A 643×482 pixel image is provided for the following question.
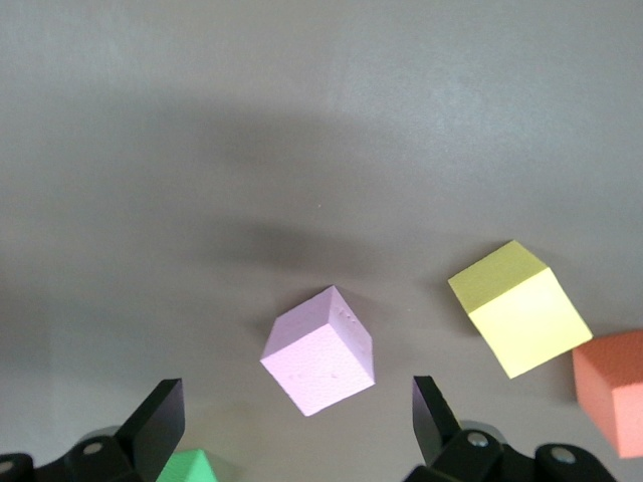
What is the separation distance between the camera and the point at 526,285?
0.830 ft

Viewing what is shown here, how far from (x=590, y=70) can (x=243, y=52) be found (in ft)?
0.778

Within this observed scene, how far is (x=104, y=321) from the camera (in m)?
0.353

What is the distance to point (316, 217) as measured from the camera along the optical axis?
307mm

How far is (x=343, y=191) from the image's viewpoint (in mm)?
299

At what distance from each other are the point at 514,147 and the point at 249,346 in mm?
271

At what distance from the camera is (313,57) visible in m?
0.270

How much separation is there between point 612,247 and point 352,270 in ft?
0.659

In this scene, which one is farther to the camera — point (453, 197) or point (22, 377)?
point (22, 377)

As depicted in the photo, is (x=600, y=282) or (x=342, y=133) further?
(x=600, y=282)

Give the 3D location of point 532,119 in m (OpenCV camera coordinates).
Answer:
(0.147, -0.086, 0.271)

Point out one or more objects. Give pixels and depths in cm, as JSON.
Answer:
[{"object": "yellow cube", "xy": [521, 307], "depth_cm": 25.7}, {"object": "orange cube", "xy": [613, 387], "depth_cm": 27.1}]

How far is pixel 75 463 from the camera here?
0.318 ft

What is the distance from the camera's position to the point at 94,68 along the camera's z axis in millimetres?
285

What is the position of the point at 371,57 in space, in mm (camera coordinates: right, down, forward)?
(33, -128, 267)

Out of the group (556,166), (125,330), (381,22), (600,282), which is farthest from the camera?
(125,330)

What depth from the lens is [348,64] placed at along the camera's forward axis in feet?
0.886

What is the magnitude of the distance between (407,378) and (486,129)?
0.218 meters
